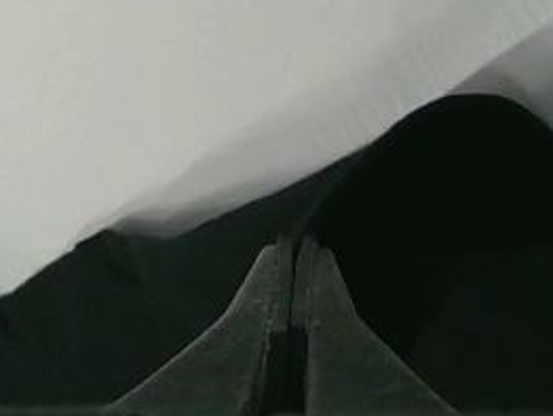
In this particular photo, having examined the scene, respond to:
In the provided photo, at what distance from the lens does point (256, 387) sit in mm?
86

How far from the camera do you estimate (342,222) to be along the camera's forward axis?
20.1 cm

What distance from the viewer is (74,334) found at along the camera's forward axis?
416 millimetres

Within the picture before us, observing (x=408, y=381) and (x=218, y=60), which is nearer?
(x=408, y=381)

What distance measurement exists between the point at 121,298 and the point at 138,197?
0.05 metres

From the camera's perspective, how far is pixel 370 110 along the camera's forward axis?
0.703ft

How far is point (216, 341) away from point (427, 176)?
106 mm

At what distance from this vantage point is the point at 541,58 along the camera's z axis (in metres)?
0.17

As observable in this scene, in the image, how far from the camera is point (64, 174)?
0.37m

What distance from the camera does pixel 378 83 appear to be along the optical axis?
20.8 cm

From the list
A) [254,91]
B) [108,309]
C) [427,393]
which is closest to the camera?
[427,393]

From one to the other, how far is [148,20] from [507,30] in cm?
13.8

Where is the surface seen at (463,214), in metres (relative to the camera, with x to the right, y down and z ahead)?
(0.044, 0.001, 0.195)

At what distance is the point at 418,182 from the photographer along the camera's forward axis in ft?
0.64

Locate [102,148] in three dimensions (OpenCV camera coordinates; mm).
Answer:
(-69, -24, 336)

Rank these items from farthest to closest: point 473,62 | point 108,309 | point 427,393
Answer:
1. point 108,309
2. point 473,62
3. point 427,393

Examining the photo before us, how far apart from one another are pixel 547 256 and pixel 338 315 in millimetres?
96

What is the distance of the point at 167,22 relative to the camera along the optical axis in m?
0.27

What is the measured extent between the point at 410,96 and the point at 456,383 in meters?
0.07

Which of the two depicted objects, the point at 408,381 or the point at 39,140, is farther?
the point at 39,140

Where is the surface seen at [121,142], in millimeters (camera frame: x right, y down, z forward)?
(-59, -25, 322)

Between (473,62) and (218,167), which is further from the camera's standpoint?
(218,167)
